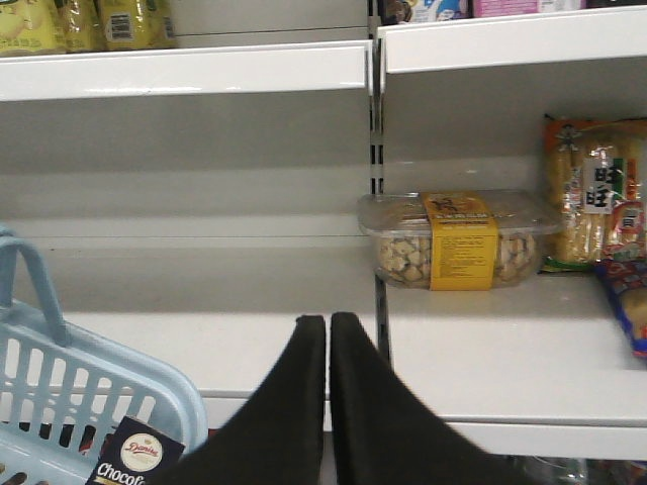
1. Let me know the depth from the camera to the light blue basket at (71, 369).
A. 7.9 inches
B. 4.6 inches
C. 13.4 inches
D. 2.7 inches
C
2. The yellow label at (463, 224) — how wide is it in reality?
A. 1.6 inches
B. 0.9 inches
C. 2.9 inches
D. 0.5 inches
C
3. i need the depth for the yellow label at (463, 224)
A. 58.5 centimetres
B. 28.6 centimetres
A
